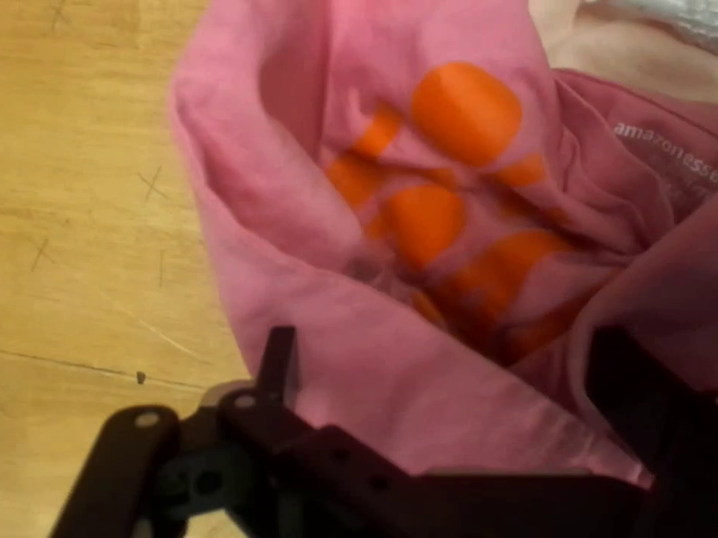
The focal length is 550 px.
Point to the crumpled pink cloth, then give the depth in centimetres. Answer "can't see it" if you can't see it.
x=443, y=246, 19.9 centimeters
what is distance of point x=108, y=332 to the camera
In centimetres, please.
Close to 26.3 centimeters.
